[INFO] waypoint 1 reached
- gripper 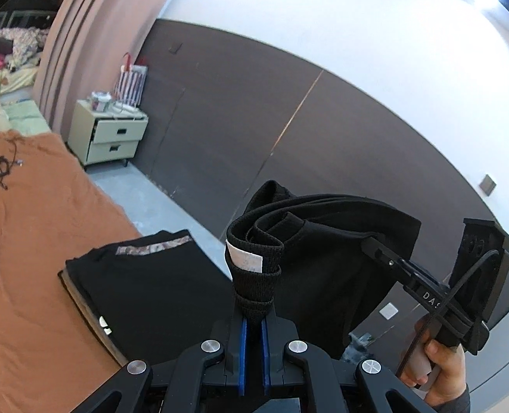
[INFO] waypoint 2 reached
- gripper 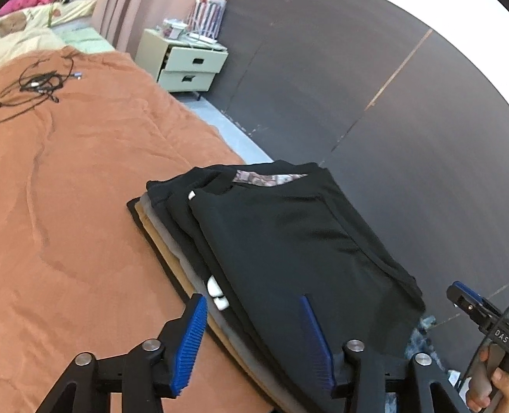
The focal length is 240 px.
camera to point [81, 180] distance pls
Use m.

0.274 m

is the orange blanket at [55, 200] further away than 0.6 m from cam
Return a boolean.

False

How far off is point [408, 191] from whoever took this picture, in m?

0.896 m

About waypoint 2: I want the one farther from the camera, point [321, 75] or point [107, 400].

Point [321, 75]

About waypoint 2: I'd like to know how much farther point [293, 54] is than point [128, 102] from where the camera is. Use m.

0.564 m

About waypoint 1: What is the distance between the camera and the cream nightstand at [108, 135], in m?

1.176 m

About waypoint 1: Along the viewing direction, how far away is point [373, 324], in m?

1.080 m

